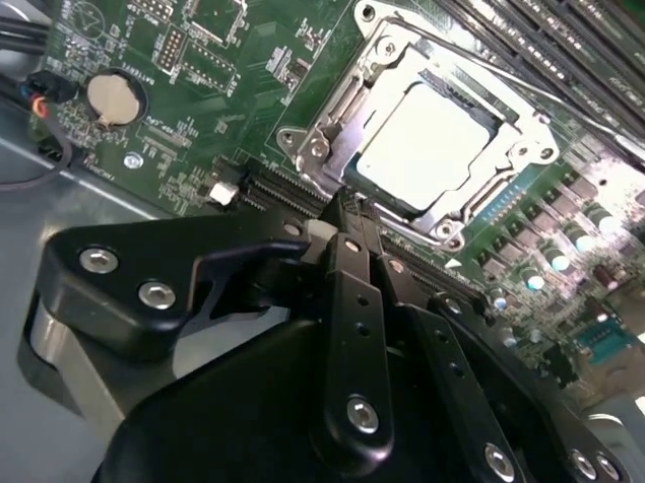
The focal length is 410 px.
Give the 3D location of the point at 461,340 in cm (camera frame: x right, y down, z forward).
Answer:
(3.7, 2.6, 10.6)

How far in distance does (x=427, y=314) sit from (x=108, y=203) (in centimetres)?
14.6

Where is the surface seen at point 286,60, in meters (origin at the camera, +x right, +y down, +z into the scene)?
(-0.013, -0.069, 0.152)

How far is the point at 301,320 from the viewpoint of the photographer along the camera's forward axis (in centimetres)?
8.8

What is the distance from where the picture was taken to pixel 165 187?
0.602ft

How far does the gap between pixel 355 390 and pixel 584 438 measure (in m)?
0.055

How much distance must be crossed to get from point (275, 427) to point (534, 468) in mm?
56

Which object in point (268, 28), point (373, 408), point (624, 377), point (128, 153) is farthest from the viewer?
point (624, 377)

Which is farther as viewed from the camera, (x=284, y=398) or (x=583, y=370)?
(x=583, y=370)

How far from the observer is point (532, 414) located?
0.088 meters

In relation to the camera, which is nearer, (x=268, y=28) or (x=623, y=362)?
(x=268, y=28)

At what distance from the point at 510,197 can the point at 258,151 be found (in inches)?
4.48

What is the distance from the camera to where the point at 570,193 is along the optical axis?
0.177m

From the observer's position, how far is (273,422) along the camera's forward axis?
0.206 ft

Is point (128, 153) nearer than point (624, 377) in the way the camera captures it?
Yes

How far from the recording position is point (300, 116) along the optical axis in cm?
16.4

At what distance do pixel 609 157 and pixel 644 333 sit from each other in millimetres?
86

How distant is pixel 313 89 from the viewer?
158mm

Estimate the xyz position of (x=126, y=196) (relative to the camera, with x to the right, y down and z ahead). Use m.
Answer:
(-0.090, -0.021, 0.184)

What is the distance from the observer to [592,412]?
21.3 cm

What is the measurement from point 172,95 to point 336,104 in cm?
6.6

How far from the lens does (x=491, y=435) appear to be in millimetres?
69

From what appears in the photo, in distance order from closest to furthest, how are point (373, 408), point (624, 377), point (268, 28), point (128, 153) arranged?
1. point (373, 408)
2. point (268, 28)
3. point (128, 153)
4. point (624, 377)
